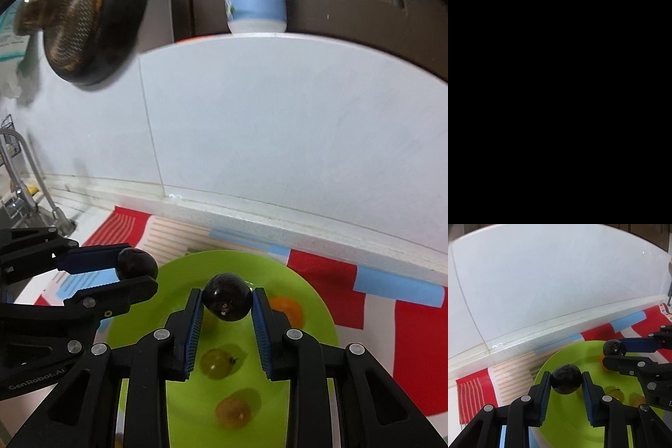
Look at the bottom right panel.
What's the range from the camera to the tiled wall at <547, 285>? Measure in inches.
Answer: The depth is 7.8 in.
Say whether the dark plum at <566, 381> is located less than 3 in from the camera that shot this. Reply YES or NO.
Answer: NO
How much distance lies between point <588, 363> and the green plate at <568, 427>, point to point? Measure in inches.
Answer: roughly 4.7 in
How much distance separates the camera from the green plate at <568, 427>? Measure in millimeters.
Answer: Maybe 138 mm.
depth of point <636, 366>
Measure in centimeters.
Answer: Depth: 9.5 cm.
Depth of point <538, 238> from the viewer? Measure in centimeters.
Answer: Depth: 14.1 cm.
